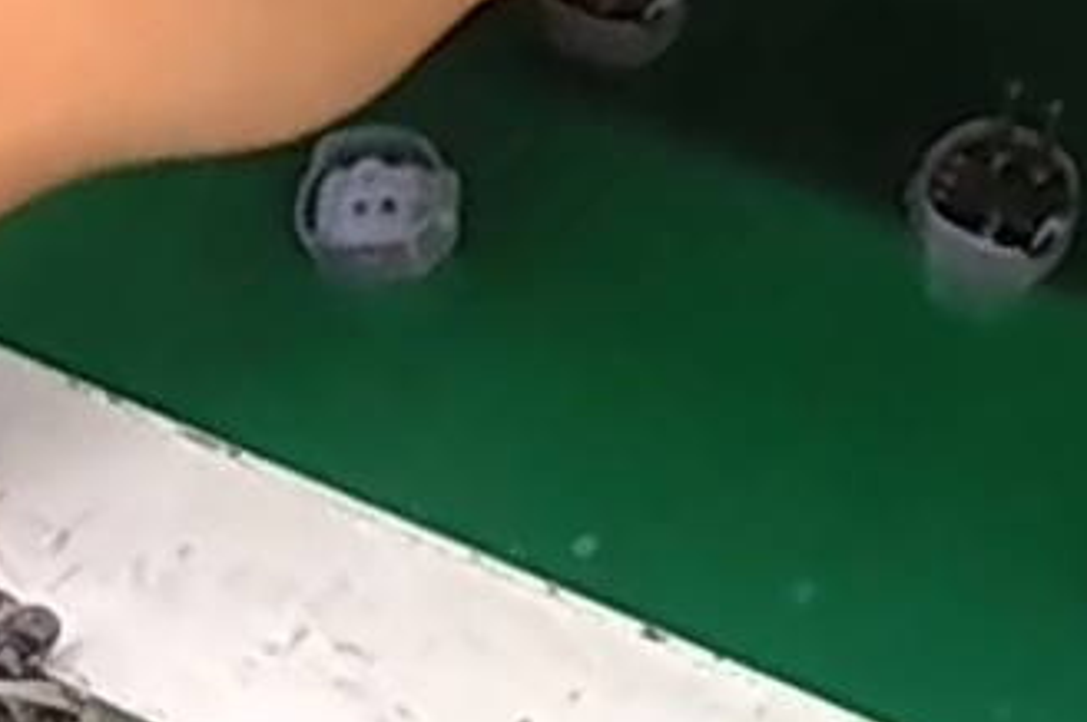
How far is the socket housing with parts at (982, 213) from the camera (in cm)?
40.3
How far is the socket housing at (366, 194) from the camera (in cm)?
41.4
